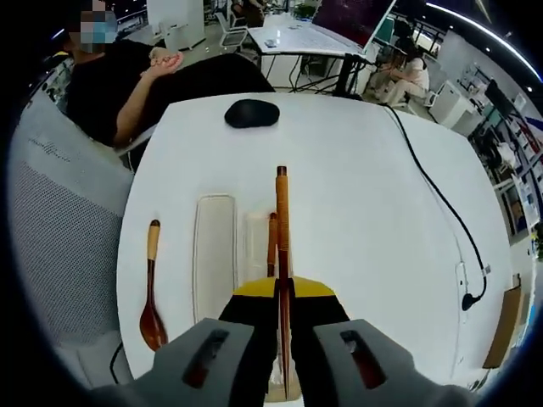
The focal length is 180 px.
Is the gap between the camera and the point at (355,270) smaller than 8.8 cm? Nope
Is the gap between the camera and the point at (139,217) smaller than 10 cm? Nope
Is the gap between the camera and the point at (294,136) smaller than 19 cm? Nope
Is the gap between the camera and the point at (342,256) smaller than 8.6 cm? Nope
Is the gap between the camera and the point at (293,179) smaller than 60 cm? Yep
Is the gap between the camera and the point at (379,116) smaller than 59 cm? Yep
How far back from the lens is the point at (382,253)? 21.0 cm
